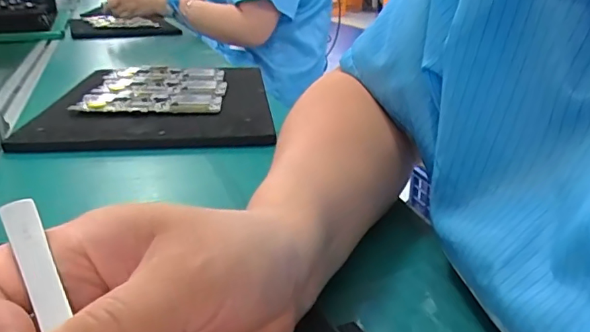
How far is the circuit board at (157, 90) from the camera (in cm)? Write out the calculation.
Endpoints: (69, 105), (221, 107)
Real span: about 19.0 cm
Span in the image = sqrt((221 - 69)^2 + (107 - 105)^2) = 152 px
Focal length: about 510 px
Distance from the camera = focal length * real span / span in the image = 510 * 19.0 / 152 = 63.8 cm
